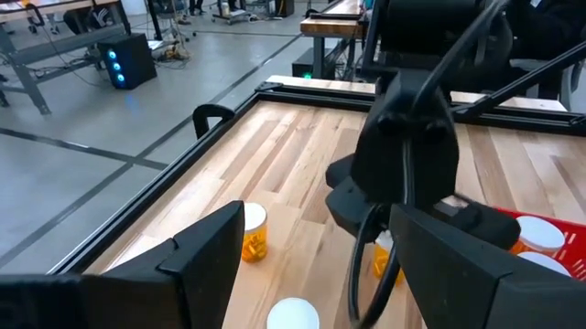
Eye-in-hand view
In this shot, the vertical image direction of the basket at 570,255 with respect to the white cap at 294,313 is up.
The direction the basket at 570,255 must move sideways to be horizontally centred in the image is left.
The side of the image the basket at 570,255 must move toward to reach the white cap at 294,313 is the left.
